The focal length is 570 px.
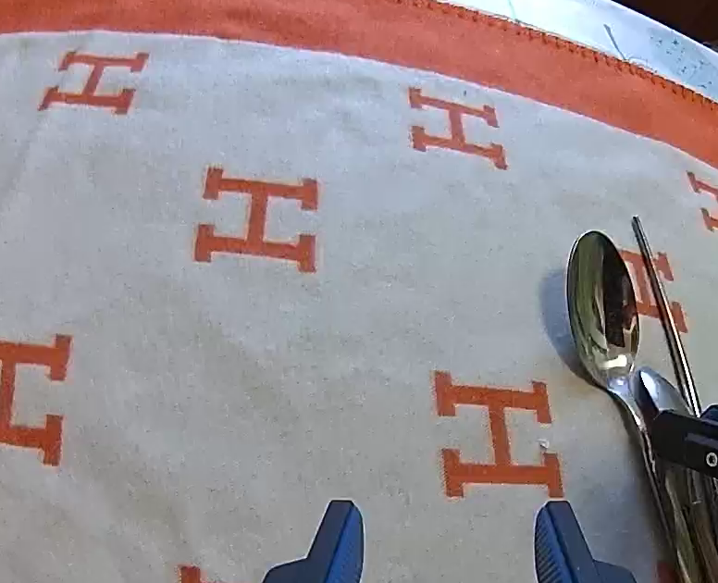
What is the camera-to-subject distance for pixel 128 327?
18.7cm

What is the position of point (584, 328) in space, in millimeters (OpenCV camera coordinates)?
(87, 13, 208)

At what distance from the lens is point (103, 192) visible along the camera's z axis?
8.27 inches

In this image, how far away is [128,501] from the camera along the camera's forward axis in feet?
0.523

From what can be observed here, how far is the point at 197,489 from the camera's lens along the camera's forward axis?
166 mm

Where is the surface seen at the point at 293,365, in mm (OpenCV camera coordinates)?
(-22, 25, 192)

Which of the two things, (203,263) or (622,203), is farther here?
(622,203)

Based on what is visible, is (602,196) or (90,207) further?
(602,196)

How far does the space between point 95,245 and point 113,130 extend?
5.9cm

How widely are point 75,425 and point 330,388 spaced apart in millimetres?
88

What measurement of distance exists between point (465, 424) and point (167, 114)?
0.181m

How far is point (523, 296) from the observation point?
0.226 m

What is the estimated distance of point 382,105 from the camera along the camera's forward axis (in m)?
0.263

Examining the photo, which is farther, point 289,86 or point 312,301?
point 289,86

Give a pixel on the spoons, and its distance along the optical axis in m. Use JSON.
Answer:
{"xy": [606, 313], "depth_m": 0.209}

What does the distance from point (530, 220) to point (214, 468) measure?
17.0cm

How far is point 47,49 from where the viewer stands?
24.3 centimetres

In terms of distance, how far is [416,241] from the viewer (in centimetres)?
22.8
